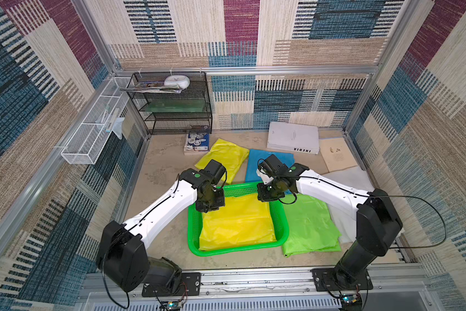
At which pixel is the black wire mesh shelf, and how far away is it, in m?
(189, 110), 0.956 m
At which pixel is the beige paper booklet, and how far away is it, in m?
(337, 154), 1.119 m
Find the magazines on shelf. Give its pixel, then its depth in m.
(150, 86), 0.943 m
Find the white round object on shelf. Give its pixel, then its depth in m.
(183, 81), 0.897 m
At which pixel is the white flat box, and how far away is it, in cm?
(300, 138), 114.7 cm
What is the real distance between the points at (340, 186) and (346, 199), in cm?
3.9
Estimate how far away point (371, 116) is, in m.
1.055
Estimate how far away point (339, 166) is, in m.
1.064
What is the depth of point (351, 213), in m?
0.481
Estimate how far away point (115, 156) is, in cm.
96.7
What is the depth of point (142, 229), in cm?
43.9
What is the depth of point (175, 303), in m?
0.716
